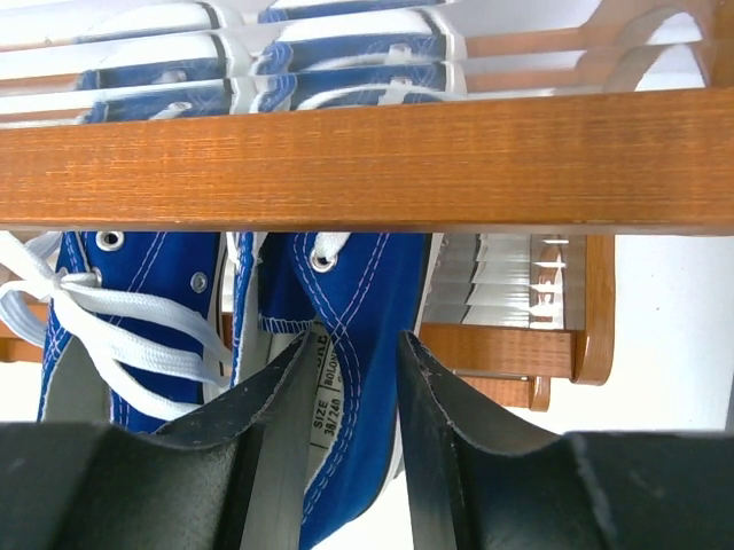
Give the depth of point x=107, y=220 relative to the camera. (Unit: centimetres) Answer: approx. 8.5 centimetres
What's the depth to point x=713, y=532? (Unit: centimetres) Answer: approx. 3.0 centimetres
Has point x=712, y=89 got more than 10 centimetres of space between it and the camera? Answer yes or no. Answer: no
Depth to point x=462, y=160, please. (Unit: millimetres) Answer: approx. 70 millimetres
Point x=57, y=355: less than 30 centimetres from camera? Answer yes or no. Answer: yes
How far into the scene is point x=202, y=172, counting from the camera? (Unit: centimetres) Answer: approx. 8.1 centimetres
